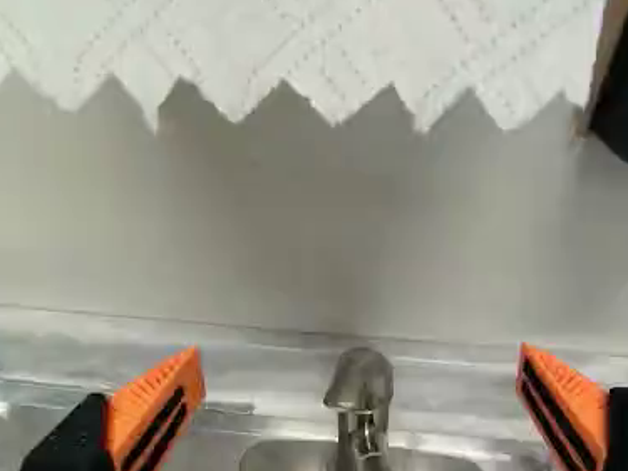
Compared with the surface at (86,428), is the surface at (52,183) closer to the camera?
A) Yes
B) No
B
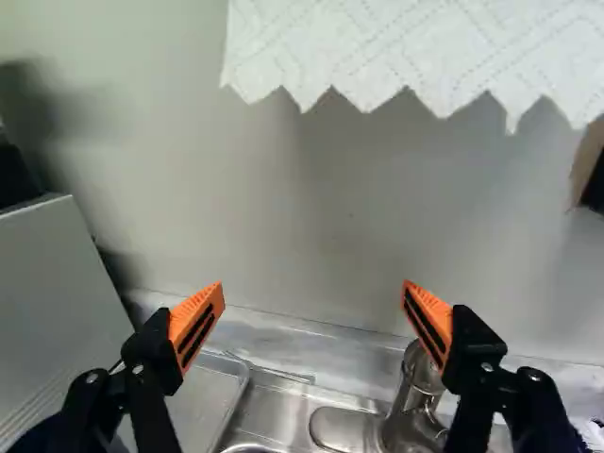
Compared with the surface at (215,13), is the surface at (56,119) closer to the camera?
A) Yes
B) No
B
